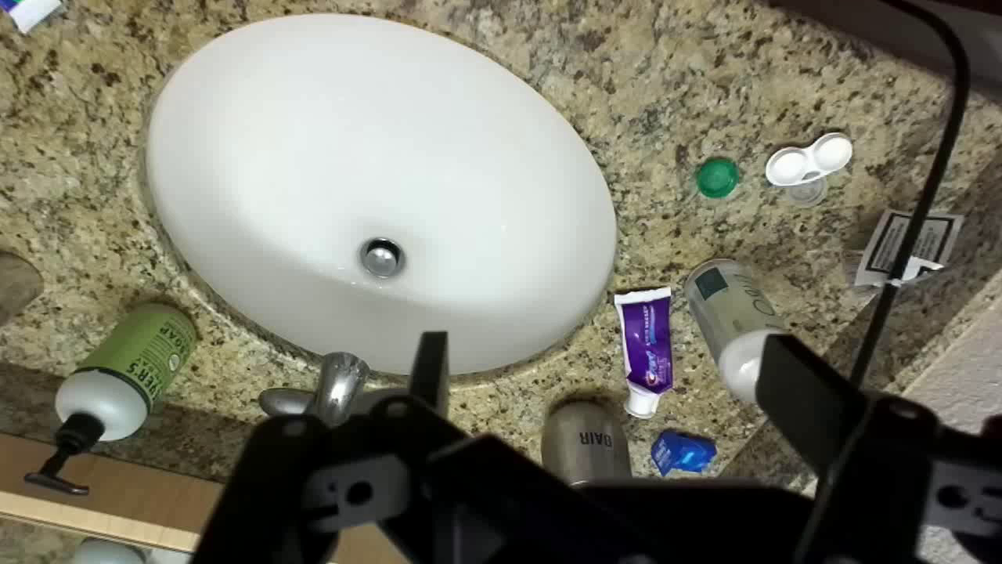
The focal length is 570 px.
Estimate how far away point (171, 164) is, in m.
0.477
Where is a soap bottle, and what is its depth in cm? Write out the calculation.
Pixel: (109, 392)
Opposite edges: (38, 484), (177, 309)
Size in pixels = sqrt((177 - 38)^2 + (484 - 309)^2) = 223 px
Physical size: about 17.8 cm
Depth = focal length * physical size / size in pixels = 570 * 17.8 / 223 = 45.5 cm
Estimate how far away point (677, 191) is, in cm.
42.8
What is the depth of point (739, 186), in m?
0.423
